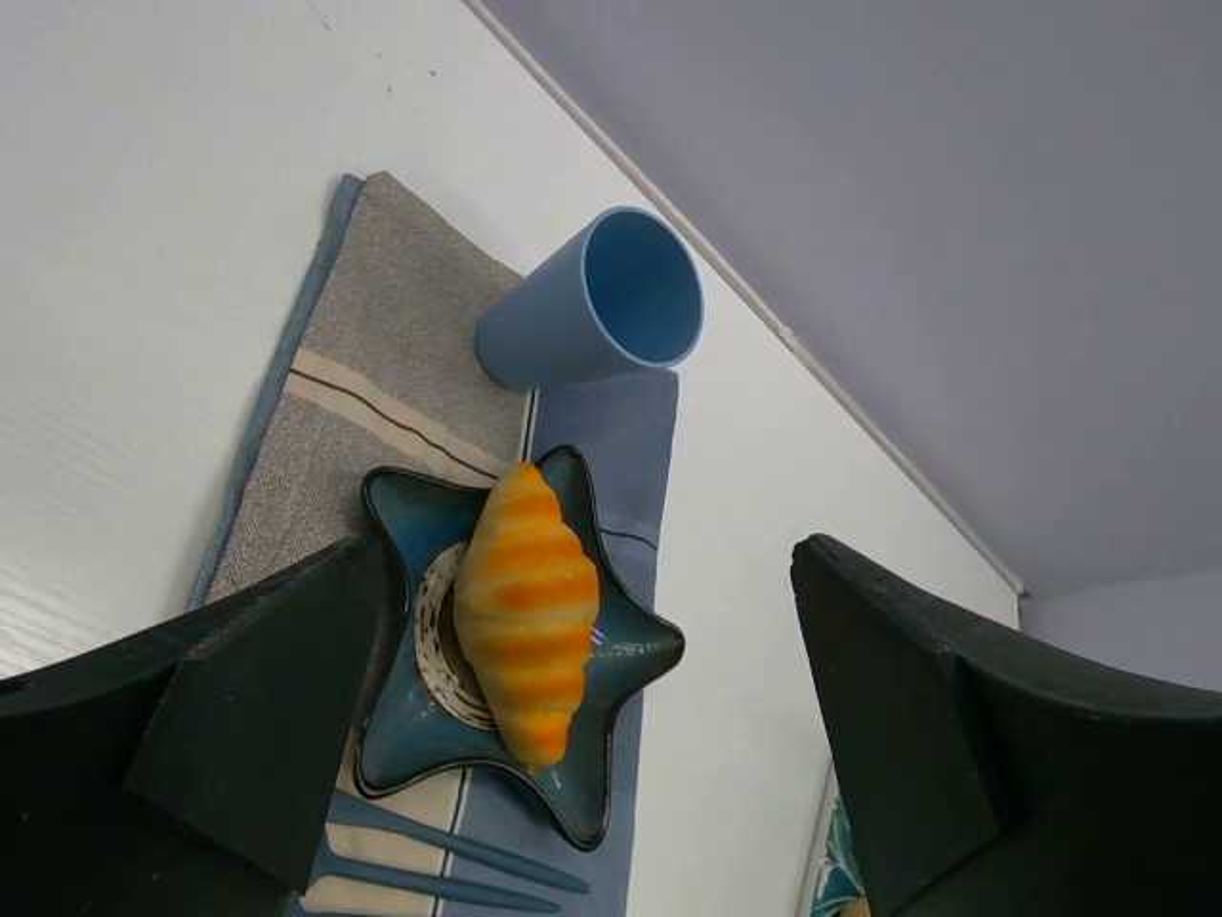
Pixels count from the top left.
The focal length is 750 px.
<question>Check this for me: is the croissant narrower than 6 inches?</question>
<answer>yes</answer>
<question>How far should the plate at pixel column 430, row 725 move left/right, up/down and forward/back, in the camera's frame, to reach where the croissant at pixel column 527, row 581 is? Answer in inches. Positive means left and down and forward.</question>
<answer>(-1.9, -2.7, -0.1)</answer>
